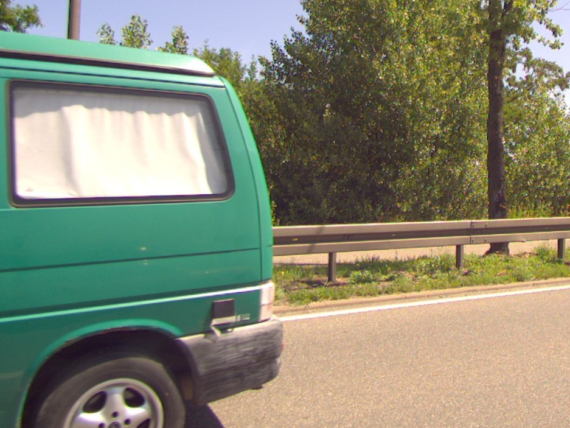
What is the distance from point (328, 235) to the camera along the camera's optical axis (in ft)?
10.5

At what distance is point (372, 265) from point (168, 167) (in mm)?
5751

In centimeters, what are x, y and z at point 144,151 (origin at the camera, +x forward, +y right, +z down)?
(278, -62, -28)

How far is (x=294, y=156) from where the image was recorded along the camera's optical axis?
3234mm

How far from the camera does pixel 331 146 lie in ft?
10.7

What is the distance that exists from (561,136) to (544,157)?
97 centimetres

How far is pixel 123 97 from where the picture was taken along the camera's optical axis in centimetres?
281

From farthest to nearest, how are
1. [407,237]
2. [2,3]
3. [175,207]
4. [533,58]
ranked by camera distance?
1. [533,58]
2. [2,3]
3. [407,237]
4. [175,207]

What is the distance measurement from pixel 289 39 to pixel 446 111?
452cm

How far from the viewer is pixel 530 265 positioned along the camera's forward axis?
7999mm

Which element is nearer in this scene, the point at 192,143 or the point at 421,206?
the point at 192,143

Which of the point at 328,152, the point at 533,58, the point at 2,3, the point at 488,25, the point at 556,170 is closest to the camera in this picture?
the point at 328,152

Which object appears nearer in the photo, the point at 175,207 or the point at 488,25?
the point at 175,207

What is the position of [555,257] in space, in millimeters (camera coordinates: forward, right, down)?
(8663, 4066, 631)

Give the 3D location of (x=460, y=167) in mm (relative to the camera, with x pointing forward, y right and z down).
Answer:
(14288, 4316, -1082)

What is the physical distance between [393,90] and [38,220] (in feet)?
38.0

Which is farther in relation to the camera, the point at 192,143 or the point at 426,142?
the point at 426,142

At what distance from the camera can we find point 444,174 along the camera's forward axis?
46.6 ft

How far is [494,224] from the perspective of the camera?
7.96 metres

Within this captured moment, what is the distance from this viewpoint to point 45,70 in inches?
105

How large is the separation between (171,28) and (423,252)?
838 cm

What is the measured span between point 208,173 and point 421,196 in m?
11.2

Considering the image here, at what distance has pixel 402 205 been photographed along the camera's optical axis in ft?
44.6
